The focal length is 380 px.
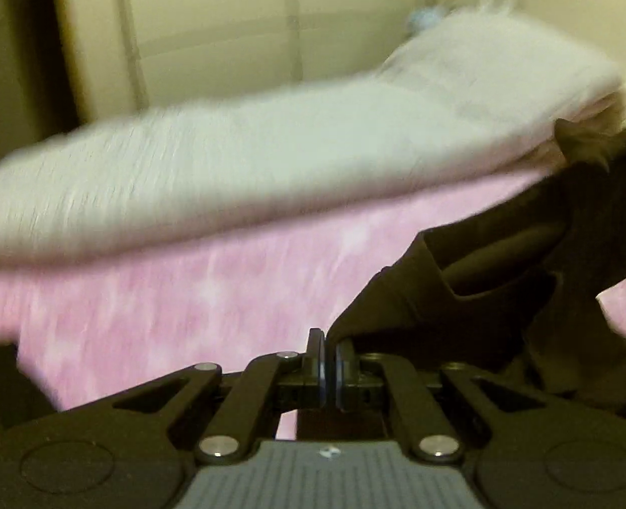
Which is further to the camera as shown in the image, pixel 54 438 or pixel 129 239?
pixel 129 239

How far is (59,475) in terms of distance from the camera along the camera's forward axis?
0.148 ft

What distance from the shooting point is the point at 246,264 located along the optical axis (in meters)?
0.59

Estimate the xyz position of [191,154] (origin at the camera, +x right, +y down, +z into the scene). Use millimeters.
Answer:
(-230, -187, 669)

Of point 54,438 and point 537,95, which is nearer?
point 54,438

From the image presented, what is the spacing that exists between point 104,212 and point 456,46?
3.240ft

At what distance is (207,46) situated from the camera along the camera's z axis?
1.28 meters

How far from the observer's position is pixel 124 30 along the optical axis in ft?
3.62

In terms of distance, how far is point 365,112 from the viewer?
0.80 metres

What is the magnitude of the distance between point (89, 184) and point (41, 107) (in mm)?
1820

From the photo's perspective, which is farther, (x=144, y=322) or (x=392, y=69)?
(x=392, y=69)

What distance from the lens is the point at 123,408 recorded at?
0.07 m

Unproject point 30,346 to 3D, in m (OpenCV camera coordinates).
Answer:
(-0.445, 0.139, 0.456)

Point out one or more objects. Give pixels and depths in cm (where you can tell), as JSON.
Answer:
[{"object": "pink bedspread", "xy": [186, 289], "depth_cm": 55.2}, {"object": "dark garment", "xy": [513, 279]}, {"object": "rolled white duvet", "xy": [262, 163], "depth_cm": 64.6}]

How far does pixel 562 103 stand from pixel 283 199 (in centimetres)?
70.8

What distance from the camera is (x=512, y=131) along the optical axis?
72.2cm

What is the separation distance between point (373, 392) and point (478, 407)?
30mm

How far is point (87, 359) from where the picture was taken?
0.45 metres
